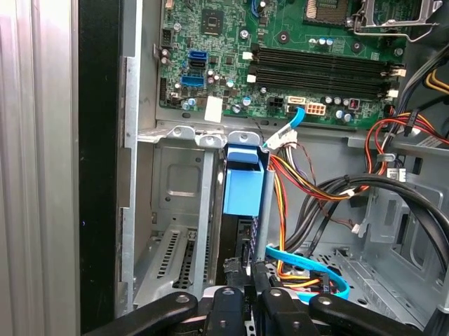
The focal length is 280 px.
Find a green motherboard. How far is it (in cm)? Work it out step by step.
Location: (240, 38)
Edge pixels: (160, 47), (393, 67)
Span in the image = sqrt((393 - 160)**2 + (67 - 47)**2) = 234 px
Physical span ~ 22.9 cm
Depth = focal length * physical span / span in the image = 280 * 22.9 / 234 = 27.4 cm
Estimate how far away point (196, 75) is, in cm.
27.8
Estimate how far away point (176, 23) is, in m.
0.269
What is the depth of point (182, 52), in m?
0.275
